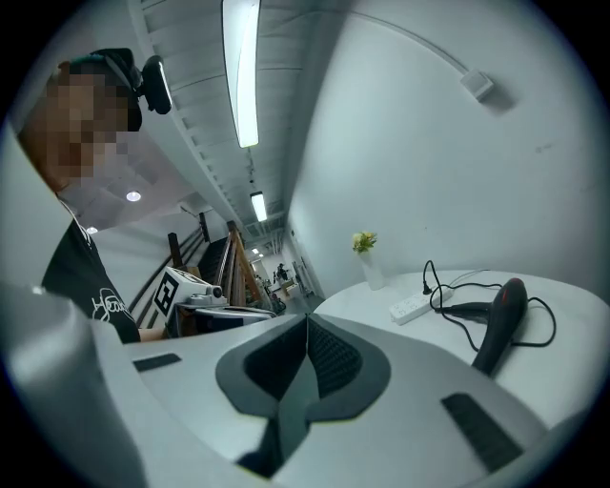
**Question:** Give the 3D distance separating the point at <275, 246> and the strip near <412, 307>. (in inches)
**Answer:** 158.6 inches

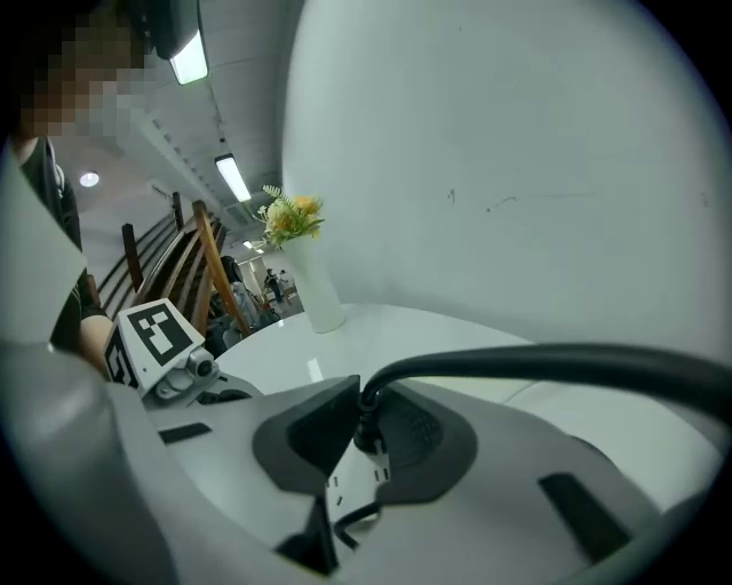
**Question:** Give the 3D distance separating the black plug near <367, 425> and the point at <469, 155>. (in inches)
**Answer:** 12.7 inches

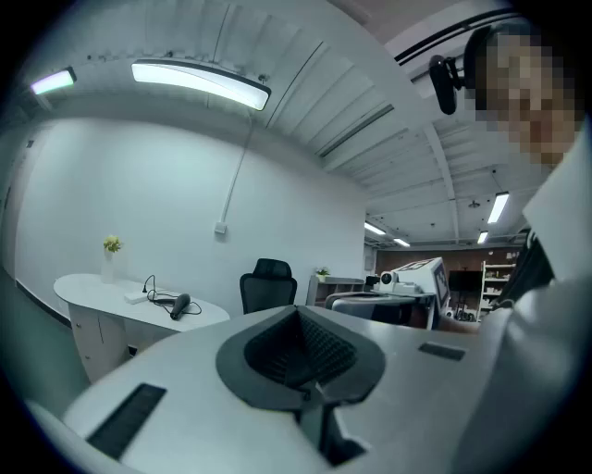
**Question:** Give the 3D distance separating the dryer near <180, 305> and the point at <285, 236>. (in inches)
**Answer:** 40.9 inches

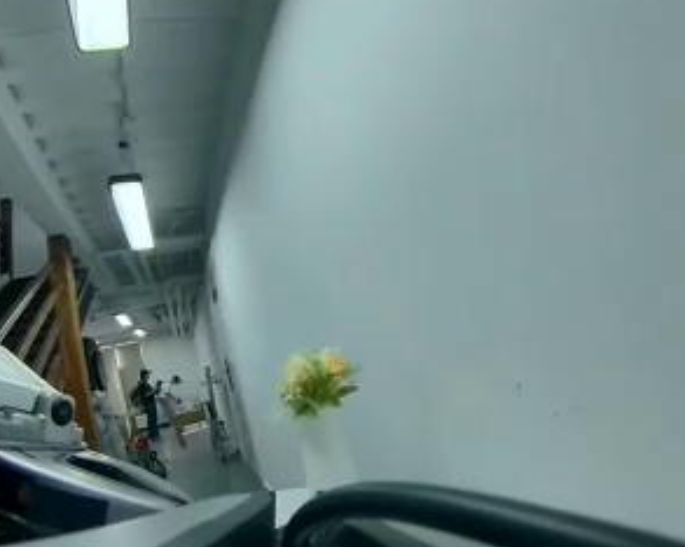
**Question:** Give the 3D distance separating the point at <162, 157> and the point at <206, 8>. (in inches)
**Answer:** 47.5 inches

